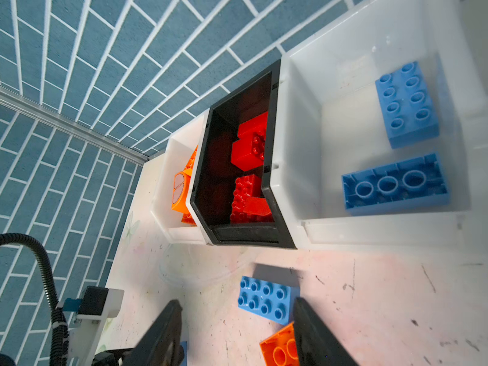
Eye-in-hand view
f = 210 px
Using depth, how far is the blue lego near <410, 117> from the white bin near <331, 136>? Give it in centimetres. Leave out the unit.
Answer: 7.3
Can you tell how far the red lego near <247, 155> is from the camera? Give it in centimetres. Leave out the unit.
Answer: 28.4
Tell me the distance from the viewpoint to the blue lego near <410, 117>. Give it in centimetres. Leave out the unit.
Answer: 17.1
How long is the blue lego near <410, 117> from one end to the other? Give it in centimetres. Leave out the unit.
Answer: 6.6
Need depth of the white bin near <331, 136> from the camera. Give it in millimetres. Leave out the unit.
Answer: 235
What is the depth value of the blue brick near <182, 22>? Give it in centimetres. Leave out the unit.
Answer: 29.0
